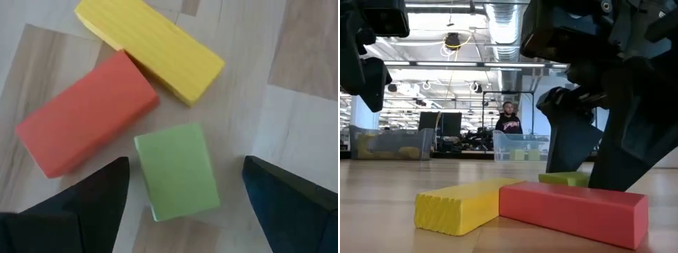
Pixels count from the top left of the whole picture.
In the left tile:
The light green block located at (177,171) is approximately 1 inch in width.
